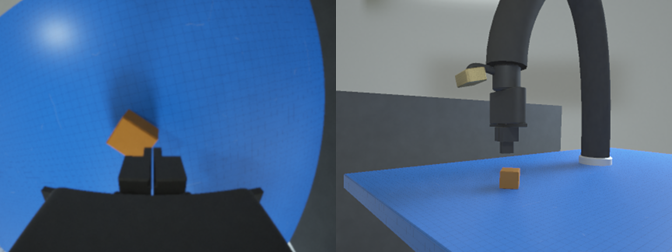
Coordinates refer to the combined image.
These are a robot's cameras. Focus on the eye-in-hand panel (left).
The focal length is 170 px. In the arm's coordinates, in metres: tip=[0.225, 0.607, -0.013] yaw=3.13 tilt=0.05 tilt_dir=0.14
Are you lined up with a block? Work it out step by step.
Block: at (132, 135)
Where the gripper would land: (155, 133)
Gap right in the picture ~ -0.019 m
Gap up in the picture ~ 0.010 m
Picture right, in the arm's axes = (cos(yaw), sin(yaw)) = (cos(3.13), sin(3.13)) = (-1.000, 0.012)
Picture up, in the arm's axes = (-sin(yaw), cos(yaw)) = (-0.012, -1.000)
Move = gap right * picture right + gap up * picture up = -0.019 * (-1.000, 0.012) + 0.010 * (-0.012, -1.000) = (0.019, -0.010) m
New position = tip + move = (0.225, 0.607) + (0.019, -0.010) = (0.244, 0.597) m
Length of the move = sqrt(0.019**2 + (-0.010)**2) = 0.021 m
Lined up (within 0.02 m)? 0.021 >= 0.02, so no
